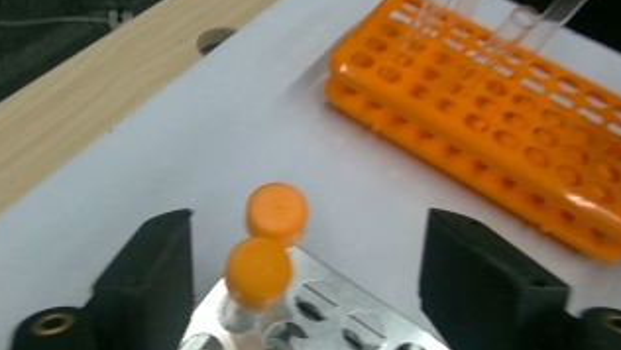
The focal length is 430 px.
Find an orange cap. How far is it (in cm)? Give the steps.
Pixel: (258, 266)
Edge pixels: (259, 238), (259, 309)
Apparent size = 309 - 238 = 71 px
Real size ≈ 2.2 cm
Distance = focal length * real size / apparent size = 430 * 2.2 / 71 = 13.3 cm
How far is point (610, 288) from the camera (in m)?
0.291
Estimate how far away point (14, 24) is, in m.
1.271
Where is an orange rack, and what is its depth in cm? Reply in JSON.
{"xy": [568, 154], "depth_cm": 29.1}
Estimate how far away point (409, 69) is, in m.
0.304
